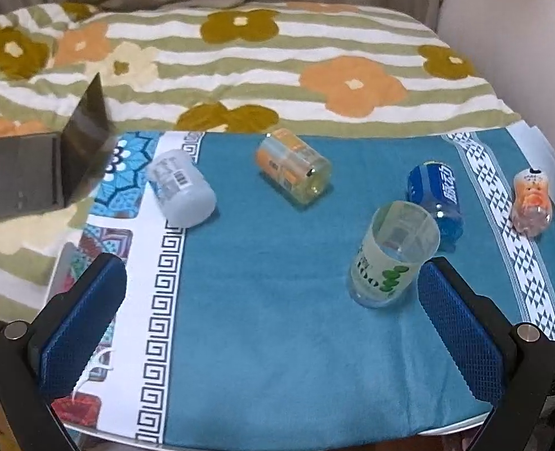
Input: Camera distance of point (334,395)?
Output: about 11.7 inches
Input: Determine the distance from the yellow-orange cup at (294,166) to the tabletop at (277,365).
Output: about 8.4 inches
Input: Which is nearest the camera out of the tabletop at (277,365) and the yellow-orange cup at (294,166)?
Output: the tabletop
